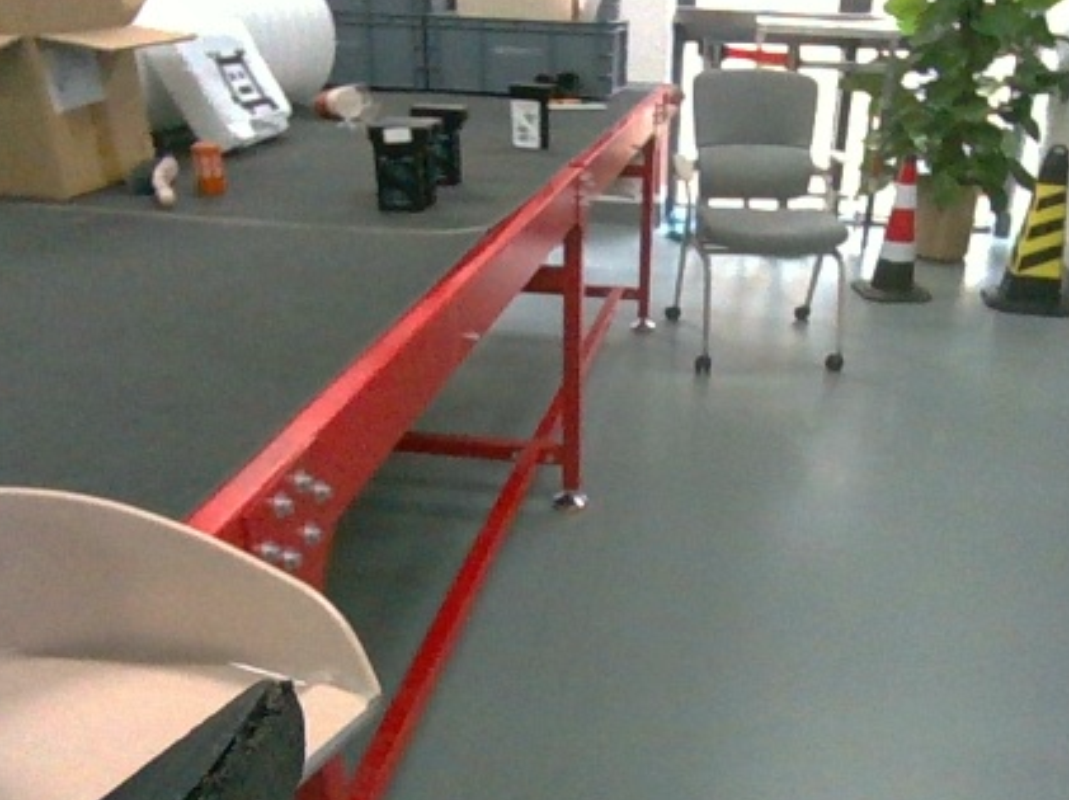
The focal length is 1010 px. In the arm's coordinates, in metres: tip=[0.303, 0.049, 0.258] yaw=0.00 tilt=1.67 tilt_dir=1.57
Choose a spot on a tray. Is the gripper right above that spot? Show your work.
Tray: at (52, 623)
Going straight down, the gripper lands: below the picture
Offset right in the picture: about -0.202 m
Offset up in the picture: about 0.201 m
Picture right, in the arm's axes = (cos(yaw), sin(yaw)) = (cos(0.00), sin(0.00)) = (1.000, 0.000)
Picture up, in the arm's axes = (-sin(yaw), cos(yaw)) = (0.000, 1.000)
Move = offset right * picture right + offset up * picture up = -0.202 * (1.000, 0.000) + 0.201 * (0.000, 1.000) = (-0.202, 0.201) m
New position = tip + move = (0.303, 0.049) + (-0.202, 0.201) = (0.101, 0.250) m
Distance to move = sqrt((-0.202)^2 + 0.201^2) = 0.285 m
Lined up (within 0.02 m)? 0.285 >= 0.02, so no
